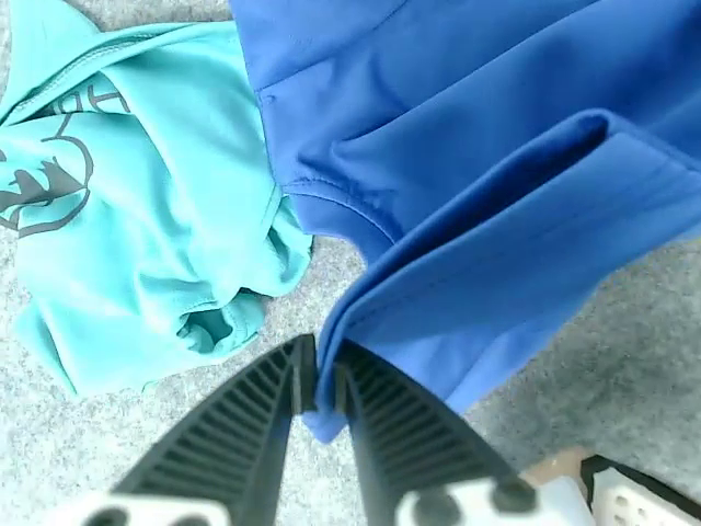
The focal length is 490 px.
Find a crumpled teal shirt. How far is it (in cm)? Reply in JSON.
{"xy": [142, 240], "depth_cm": 22.9}
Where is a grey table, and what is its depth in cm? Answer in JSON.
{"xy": [613, 362], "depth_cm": 22.9}
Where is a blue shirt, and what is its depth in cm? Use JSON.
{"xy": [472, 166], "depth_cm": 20.2}
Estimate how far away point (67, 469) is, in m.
0.294
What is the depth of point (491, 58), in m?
0.205
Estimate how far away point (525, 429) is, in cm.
24.1
